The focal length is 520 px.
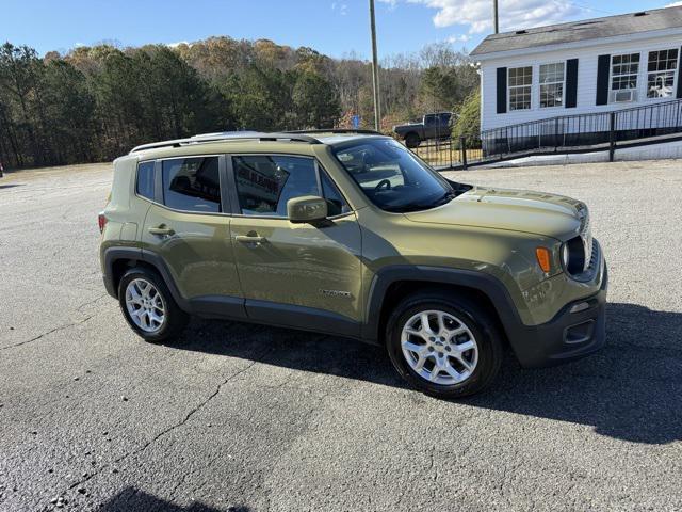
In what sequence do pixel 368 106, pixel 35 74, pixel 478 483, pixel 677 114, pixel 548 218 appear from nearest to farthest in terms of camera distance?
1. pixel 478 483
2. pixel 548 218
3. pixel 677 114
4. pixel 35 74
5. pixel 368 106

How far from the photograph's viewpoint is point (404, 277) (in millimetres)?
3385

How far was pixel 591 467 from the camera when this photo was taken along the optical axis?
2.74 meters

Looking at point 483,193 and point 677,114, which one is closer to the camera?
point 483,193

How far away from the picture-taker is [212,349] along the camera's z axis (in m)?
4.65

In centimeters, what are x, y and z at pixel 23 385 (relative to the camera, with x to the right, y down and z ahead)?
(-260, 106, 424)

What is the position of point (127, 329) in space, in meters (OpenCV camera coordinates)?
(-2.19, 0.75, 5.30)

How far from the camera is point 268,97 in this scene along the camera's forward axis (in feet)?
159

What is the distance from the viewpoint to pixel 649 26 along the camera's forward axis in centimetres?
1723

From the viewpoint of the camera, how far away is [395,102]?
70.1m

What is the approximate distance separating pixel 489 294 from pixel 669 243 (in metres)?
4.77

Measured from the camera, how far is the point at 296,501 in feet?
8.82

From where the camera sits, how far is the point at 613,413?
10.4 feet

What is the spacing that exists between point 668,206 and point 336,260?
7665 millimetres

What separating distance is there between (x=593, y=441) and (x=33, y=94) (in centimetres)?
4911

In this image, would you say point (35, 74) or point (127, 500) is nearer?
point (127, 500)

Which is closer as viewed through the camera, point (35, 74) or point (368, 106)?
point (35, 74)

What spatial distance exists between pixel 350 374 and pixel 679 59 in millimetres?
18519

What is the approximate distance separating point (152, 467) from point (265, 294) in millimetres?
1458

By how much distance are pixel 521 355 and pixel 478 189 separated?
69.3 inches

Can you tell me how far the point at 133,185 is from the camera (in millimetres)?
4715

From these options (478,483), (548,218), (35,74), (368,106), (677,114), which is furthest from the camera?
(368,106)

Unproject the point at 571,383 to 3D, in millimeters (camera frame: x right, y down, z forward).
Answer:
(1585, 875, 3553)
